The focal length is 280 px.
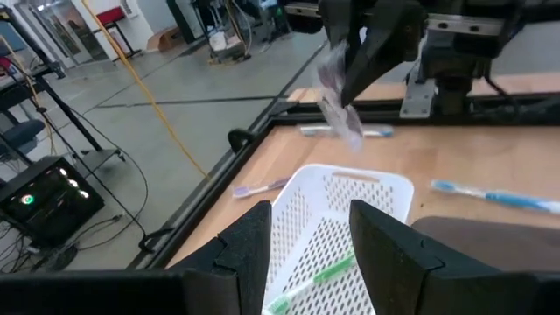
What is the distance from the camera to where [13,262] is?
1935mm

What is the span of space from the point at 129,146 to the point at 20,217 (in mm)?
1224

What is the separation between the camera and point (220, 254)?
0.065m

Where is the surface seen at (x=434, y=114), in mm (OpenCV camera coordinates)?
(263, -80, 487)

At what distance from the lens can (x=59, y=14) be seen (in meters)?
5.442

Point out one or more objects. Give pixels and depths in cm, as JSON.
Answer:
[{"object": "green toothbrush", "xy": [316, 279], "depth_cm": 32.6}]

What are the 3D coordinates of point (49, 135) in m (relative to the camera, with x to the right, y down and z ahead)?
(-2.167, -0.234, 2.609)

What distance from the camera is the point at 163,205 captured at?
76.90 inches

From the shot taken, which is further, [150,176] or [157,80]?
[157,80]

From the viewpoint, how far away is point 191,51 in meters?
5.291

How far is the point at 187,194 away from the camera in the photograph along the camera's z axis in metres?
1.974

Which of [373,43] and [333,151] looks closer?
[373,43]

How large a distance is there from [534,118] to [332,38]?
1.281 feet

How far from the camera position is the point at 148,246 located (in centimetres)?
151.1

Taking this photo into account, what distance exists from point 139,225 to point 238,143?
155.4 centimetres

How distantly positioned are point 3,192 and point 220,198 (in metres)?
2.067

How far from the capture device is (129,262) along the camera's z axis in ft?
5.292

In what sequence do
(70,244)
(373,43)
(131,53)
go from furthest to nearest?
(131,53)
(70,244)
(373,43)
